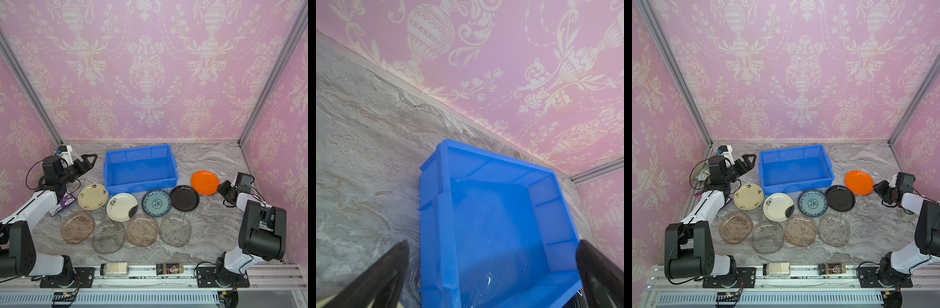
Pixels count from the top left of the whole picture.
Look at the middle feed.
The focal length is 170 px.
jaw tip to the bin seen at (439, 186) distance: 5 inches
